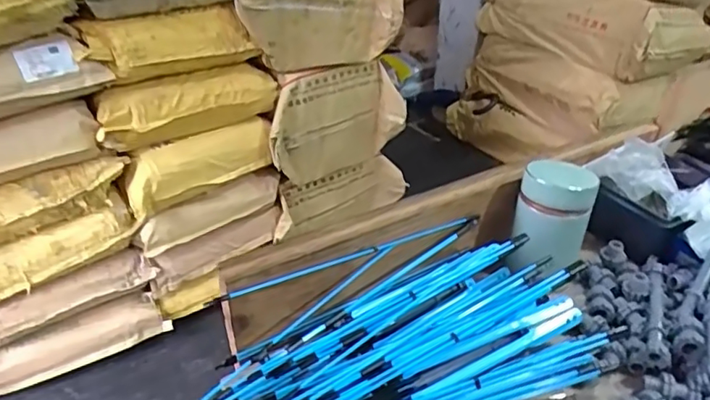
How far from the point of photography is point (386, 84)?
1.57m

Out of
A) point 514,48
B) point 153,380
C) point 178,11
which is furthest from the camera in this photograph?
point 514,48

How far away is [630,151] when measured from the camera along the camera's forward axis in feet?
1.86

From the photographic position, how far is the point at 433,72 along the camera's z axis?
252.5 cm

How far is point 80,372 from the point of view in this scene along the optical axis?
137.2 cm

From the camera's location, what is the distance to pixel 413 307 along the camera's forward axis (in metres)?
0.45

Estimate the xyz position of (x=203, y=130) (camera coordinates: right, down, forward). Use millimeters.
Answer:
(-366, -168, 1362)

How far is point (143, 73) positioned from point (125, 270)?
467 millimetres

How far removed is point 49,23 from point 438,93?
1.59 m

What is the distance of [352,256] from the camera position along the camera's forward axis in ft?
1.50

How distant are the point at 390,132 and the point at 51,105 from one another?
2.854ft

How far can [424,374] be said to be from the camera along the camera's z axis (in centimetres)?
39.9

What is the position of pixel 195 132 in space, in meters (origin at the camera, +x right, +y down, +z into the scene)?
(-0.384, -0.163, 1.351)

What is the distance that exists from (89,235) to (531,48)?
159.5cm

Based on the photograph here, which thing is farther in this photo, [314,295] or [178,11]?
[178,11]

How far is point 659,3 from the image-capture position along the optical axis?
1694mm

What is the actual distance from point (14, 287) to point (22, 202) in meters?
0.19

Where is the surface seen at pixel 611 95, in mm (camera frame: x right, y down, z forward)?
(804, -329, 1765)

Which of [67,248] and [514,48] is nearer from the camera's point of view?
[67,248]

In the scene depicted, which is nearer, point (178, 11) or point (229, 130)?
point (178, 11)

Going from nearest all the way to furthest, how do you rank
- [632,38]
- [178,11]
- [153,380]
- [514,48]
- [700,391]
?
[700,391] < [178,11] < [153,380] < [632,38] < [514,48]

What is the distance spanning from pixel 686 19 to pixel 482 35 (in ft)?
2.25

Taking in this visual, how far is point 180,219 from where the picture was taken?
4.518ft
